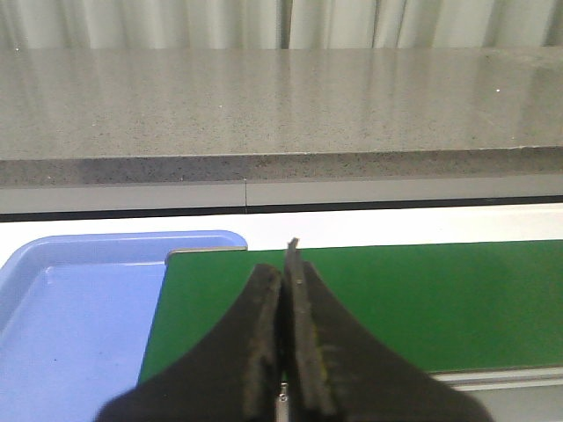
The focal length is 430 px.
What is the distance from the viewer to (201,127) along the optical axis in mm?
644

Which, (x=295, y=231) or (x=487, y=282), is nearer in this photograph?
(x=487, y=282)

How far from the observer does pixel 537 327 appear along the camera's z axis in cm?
34.3

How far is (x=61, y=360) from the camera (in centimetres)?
39.7

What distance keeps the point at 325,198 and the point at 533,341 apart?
33.1 centimetres

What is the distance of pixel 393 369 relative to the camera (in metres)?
0.067

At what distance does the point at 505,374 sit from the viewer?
314mm

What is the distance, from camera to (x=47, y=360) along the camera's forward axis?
397mm

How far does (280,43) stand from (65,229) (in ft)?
2.590

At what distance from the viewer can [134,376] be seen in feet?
1.257

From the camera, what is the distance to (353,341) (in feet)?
0.249

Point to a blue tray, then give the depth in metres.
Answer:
(69, 324), 0.435 metres

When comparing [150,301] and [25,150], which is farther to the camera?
[25,150]

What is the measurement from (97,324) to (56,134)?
1.019 feet

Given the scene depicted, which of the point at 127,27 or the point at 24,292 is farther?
the point at 127,27

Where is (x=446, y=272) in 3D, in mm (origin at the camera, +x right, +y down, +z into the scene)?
(152, 75, 402)

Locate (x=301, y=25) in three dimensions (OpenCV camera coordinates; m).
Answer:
(0.050, -0.439, 1.148)

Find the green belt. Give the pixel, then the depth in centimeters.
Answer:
[422, 299], 37.3 centimeters

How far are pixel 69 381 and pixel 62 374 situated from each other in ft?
0.037
